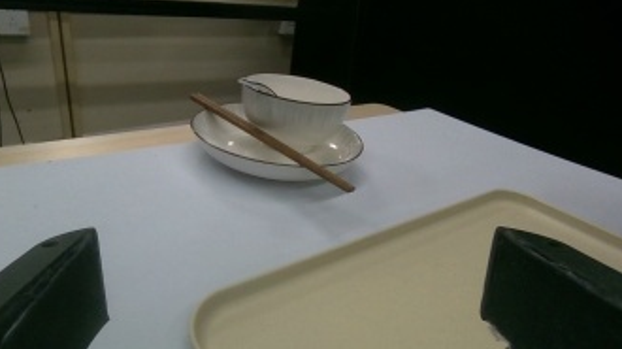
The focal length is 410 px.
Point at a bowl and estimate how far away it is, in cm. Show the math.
Pixel: (294, 106)
Opposite edges: (241, 96), (342, 125)
Size in the image = sqrt((342 - 241)^2 + (125 - 96)^2) = 105 px
True size ≈ 10.6 cm
Distance = focal length * true size / size in the image = 410 * 10.6 / 105 = 41.4 cm
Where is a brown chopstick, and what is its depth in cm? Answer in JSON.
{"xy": [274, 142], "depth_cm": 38.4}
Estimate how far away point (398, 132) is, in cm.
56.7
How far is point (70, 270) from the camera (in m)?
0.078
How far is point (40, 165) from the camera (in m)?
0.375
